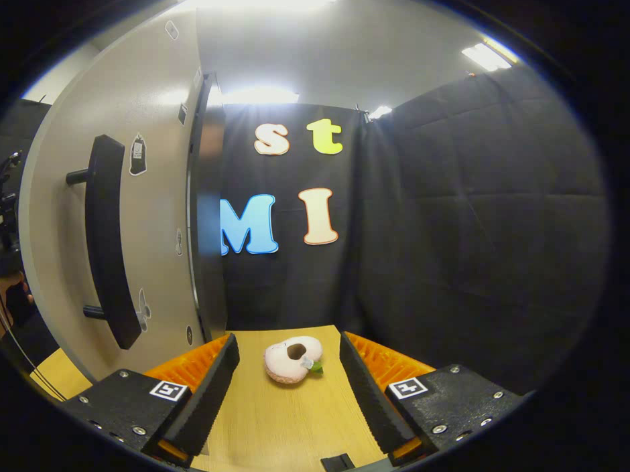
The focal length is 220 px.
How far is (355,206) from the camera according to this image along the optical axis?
1.039 meters

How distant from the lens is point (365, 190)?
1.028 meters

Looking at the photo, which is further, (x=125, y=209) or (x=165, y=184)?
(x=165, y=184)

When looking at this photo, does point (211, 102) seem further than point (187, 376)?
Yes

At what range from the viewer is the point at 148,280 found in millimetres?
176

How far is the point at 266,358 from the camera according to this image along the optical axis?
500 millimetres

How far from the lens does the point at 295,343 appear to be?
0.540 meters

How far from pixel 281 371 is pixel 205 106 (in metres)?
0.740

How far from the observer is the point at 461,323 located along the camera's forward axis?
1.900ft

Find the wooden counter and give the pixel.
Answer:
[287, 424]

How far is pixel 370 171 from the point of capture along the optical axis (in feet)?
3.362

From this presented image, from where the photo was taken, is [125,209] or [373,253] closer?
[125,209]

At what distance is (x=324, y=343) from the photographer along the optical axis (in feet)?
2.296

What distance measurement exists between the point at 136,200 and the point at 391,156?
40.33 inches

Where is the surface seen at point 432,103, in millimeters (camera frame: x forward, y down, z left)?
(690, -681, -564)

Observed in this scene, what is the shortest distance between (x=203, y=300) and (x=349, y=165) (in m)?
0.983

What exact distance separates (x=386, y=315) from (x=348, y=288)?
9.48 inches

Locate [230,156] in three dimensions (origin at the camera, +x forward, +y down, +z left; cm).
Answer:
(91.8, -44.0, 39.8)
